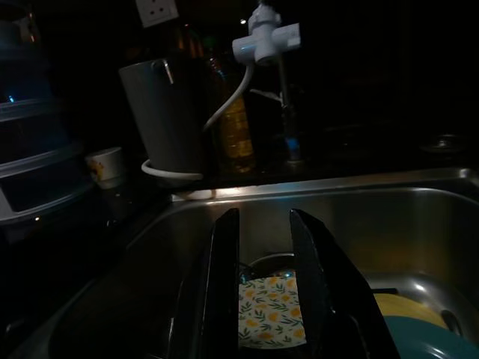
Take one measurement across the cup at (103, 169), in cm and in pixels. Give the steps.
Actual size ≈ 7.4 cm
Opposite edges: (91, 172), (123, 165)
Size in the image = √((123 - 91)² + (172 - 165)²) = 33 px
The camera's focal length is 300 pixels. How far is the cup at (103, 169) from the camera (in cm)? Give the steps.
Depth = focal length × actual size / size in the image = 300 × 7.4 / 33 = 67.3 cm
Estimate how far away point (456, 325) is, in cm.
42.4
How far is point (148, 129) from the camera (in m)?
0.58
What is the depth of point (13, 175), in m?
0.59
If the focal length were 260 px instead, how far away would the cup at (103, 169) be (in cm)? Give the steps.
Depth = focal length × actual size / size in the image = 260 × 7.4 / 33 = 58.3 cm
